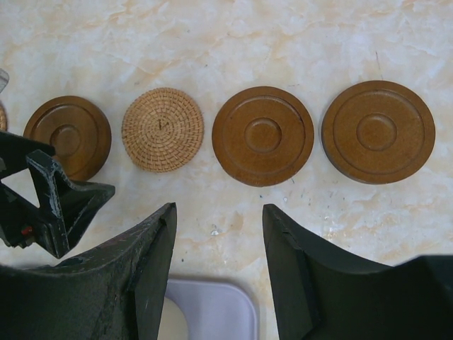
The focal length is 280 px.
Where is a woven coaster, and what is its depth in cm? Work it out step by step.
Location: (163, 129)
Edge pixels: (150, 91), (176, 169)
Size in the image = sqrt((176 - 150)^2 + (169 - 91)^2) = 82 px
Actual size ≈ 9.9 cm
Depth = focal length * actual size / size in the image = 280 * 9.9 / 82 = 33.8 cm
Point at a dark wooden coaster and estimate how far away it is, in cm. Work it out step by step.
Location: (378, 134)
Edge pixels: (321, 132), (434, 132)
Size in the image = 434 - 321 = 113 px
Actual size ≈ 11.1 cm
Depth = focal length * actual size / size in the image = 280 * 11.1 / 113 = 27.5 cm
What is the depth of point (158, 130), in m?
0.318
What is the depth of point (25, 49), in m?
0.361
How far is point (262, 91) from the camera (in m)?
0.304
